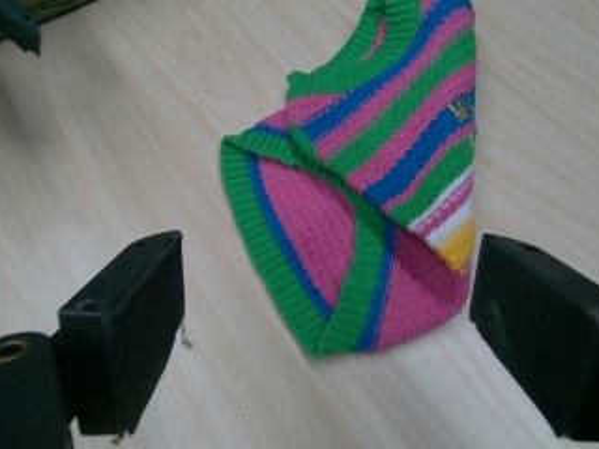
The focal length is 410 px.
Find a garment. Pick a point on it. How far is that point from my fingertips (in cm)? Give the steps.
Where the fingertips would meet: at (319, 248), depth ~ 11.2 cm
Garment: at (347, 173), depth ~ 22.6 cm
Forward = object depth - fingertip depth = 22.6 - 11.2 = 11.4 cm
Right of the fingertips ~ 2.4 cm
Down from the fingertips ~ -3.5 cm
Straight-line distance = sqrt(forward**2 + right**2 + down**2) = sqrt(11.4**2 + 2.4**2 + (-3.5)**2) = 12.2 cm
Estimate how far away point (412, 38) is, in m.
0.26
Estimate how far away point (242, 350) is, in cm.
20.9
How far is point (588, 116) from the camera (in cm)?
25.4
